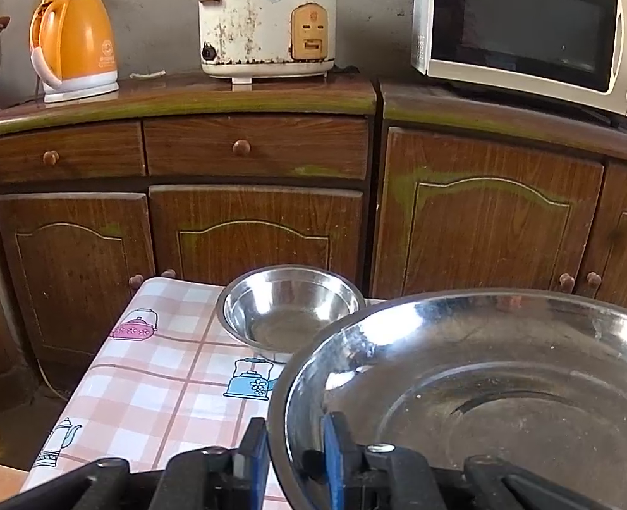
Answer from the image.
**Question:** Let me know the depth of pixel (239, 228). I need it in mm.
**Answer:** 828 millimetres

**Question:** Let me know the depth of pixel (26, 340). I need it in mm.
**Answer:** 1012 millimetres

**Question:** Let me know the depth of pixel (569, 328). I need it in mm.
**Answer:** 221 millimetres

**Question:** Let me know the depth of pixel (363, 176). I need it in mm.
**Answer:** 770 millimetres

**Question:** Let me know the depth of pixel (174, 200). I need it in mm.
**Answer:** 815 millimetres

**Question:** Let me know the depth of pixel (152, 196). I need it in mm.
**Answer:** 814 millimetres

